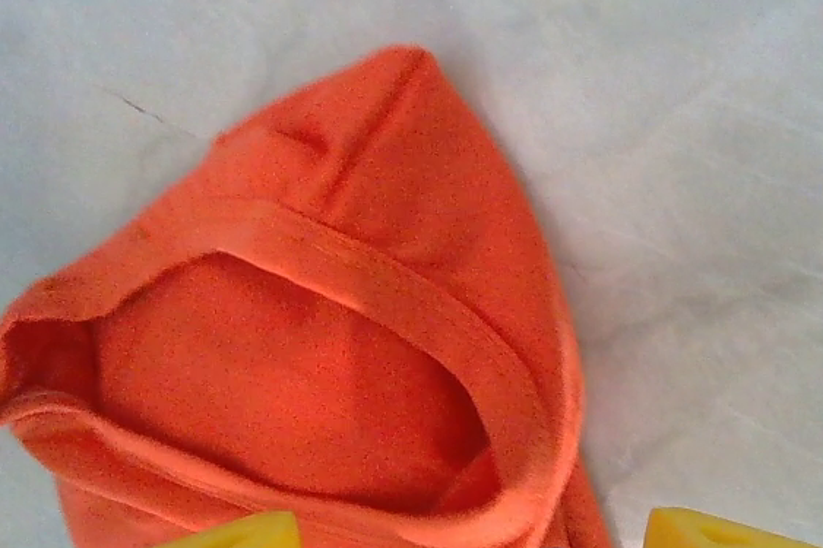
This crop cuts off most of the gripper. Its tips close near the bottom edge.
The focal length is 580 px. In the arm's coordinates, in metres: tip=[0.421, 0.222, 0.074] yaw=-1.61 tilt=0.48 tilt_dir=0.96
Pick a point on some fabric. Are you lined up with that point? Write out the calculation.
Fabric: at (326, 335)
Spot straight below the gripper: (529, 460)
Error right in the image ≈ -0.057 m
Error up in the image ≈ 0.021 m
Image right, in the arm's axes = (cos(yaw), sin(yaw)) = (cos(-1.61), sin(-1.61)) = (-0.039, -0.999)
Image up, in the arm's axes = (-sin(yaw), cos(yaw)) = (0.999, -0.039)
Move = error right × image right + error up × image up = -0.057 × (-0.039, -0.999) + 0.021 × (0.999, -0.039) = (0.023, 0.056) m
New position = tip + move = (0.421, 0.222) + (0.023, 0.056) = (0.444, 0.278) m
Distance to move = √(0.023² + 0.056²) = 0.061 m
Lined up (within 0.02 m)? 0.061 ≥ 0.02, so no
